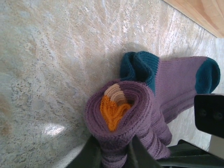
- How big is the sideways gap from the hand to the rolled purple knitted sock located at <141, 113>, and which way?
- 1.5 centimeters right
